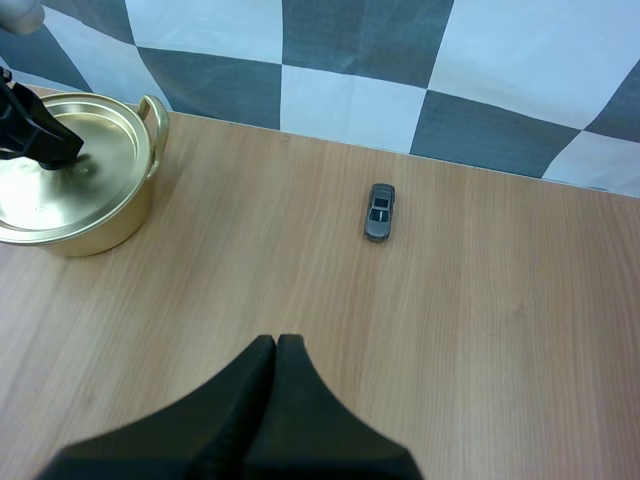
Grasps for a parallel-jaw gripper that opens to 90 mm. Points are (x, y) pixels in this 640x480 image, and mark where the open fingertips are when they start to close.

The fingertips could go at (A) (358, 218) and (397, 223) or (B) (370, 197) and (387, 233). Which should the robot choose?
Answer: A

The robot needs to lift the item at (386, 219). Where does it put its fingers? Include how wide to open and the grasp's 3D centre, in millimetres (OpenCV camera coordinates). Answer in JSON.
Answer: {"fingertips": [[356, 210], [400, 218]], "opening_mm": 47, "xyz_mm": [60, -31, 415]}

